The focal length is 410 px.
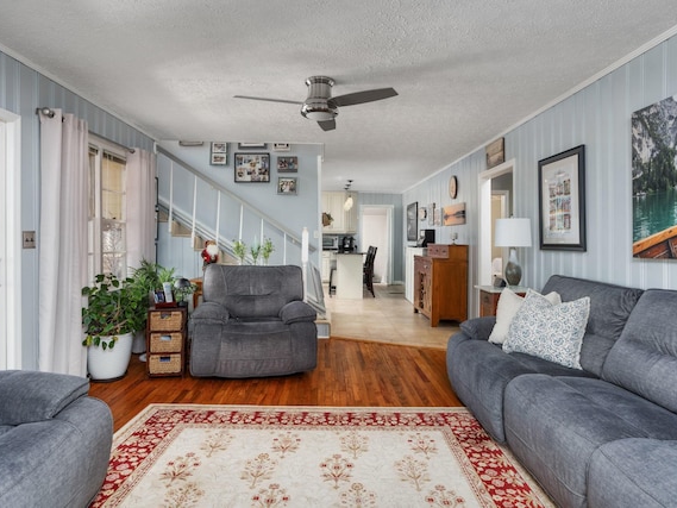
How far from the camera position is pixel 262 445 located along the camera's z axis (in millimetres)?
2341

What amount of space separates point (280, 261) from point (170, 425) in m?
3.06

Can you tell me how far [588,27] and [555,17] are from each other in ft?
0.92

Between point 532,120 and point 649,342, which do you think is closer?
point 649,342

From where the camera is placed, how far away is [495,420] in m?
2.30

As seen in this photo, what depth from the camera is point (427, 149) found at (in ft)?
18.4

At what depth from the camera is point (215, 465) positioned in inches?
83.5

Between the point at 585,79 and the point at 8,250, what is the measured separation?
14.2 feet

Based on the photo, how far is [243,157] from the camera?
5.41m

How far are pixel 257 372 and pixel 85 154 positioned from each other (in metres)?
2.29

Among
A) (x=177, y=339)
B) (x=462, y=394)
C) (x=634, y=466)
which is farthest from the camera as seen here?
(x=177, y=339)

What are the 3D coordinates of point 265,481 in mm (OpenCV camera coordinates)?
(-355, 1106, 1996)

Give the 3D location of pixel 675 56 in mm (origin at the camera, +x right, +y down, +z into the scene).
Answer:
(1965, -1155, 2473)

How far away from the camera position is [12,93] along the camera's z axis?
271 cm

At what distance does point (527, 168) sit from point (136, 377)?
13.7 feet

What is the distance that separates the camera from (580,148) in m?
3.29

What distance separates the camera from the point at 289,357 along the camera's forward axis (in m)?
3.46

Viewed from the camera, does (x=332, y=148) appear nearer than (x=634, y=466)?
No

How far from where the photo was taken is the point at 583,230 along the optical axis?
3.27 m

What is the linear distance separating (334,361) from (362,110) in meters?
2.46

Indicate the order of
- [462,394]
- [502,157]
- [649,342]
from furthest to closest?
1. [502,157]
2. [462,394]
3. [649,342]

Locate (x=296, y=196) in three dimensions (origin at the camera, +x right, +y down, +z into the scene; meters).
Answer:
(-0.56, -0.76, 5.47)
